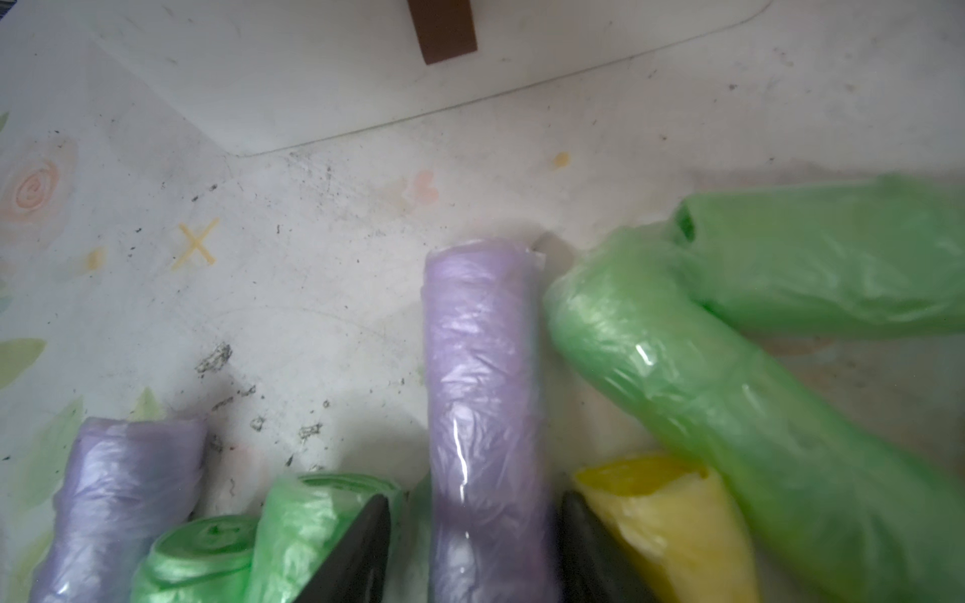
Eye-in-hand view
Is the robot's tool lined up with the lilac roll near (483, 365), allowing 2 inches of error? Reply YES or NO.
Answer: YES.
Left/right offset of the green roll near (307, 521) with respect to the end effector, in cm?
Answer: Left 4.4 centimeters.
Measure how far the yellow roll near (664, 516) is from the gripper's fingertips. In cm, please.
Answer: 4.8 centimeters.
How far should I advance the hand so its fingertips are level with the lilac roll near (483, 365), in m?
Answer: 0.014 meters.
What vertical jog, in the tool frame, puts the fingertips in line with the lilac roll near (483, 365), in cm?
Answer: Up 3.5 centimeters.
